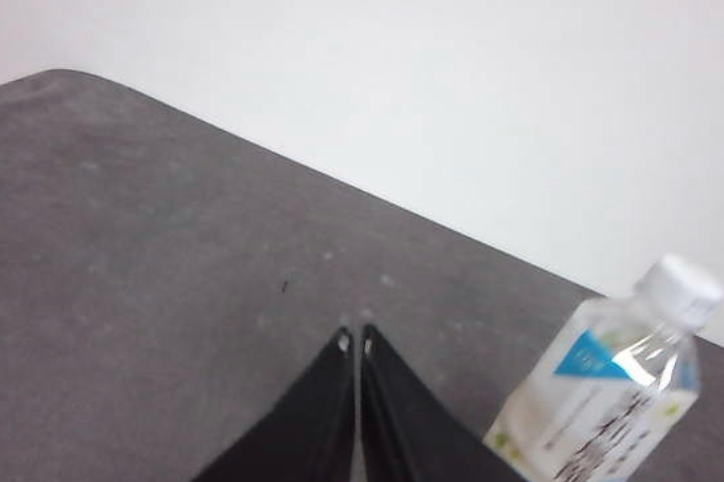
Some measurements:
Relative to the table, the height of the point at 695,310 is 207 mm.
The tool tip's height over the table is 218 mm.
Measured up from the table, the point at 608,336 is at 178 mm.
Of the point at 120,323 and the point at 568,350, the point at 568,350 is higher.
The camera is 289 mm above the table.
